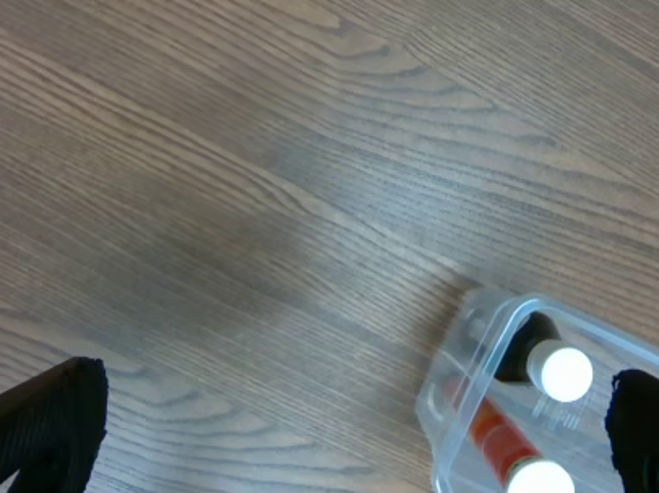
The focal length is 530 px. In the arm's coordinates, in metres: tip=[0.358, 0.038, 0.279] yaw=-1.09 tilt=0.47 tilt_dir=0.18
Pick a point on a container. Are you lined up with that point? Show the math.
Container: at (560, 427)
Spot straight below the gripper: (293, 247)
Gap right in the image ~ 0.208 m
Gap up in the image ~ -0.140 m
Image right, in the arm's axes = (cos(yaw), sin(yaw)) = (cos(-1.09), sin(-1.09)) = (0.462, -0.887)
Image up, in the arm's axes = (-sin(yaw), cos(yaw)) = (0.887, 0.462)
Move = gap right * image right + gap up * image up = 0.208 * (0.462, -0.887) + (-0.140) * (0.887, 0.462) = (-0.028, -0.249) m
New position = tip + move = (0.358, 0.038) + (-0.028, -0.249) = (0.330, -0.211) m
Length of the move = sqrt((-0.028)**2 + (-0.249)**2) = 0.251 m
Lined up (within 0.02 m)? 0.251 >= 0.02, so no
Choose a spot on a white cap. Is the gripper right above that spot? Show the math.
White cap: at (557, 362)
Spot straight below the gripper: (293, 247)
Gap right in the image ~ 0.139 m
Gap up in the image ~ -0.052 m
Image right, in the arm's axes = (cos(yaw), sin(yaw)) = (cos(-1.09), sin(-1.09)) = (0.462, -0.887)
Image up, in the arm's axes = (-sin(yaw), cos(yaw)) = (0.887, 0.462)
Move = gap right * image right + gap up * image up = 0.139 * (0.462, -0.887) + (-0.052) * (0.887, 0.462) = (0.018, -0.147) m
New position = tip + move = (0.358, 0.038) + (0.018, -0.147) = (0.376, -0.109) m
Length of the move = sqrt(0.018**2 + (-0.147)**2) = 0.148 m
Lined up (within 0.02 m)? 0.148 >= 0.02, so no
